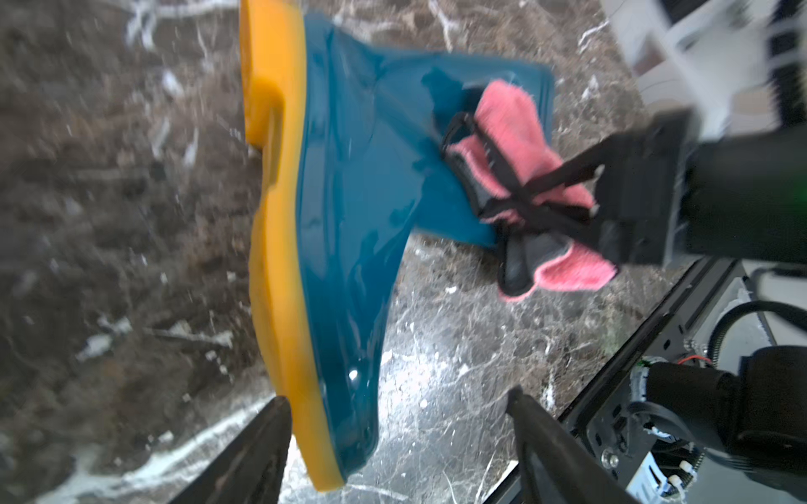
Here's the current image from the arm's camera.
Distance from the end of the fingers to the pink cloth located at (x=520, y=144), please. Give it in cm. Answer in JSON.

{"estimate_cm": 18.4}

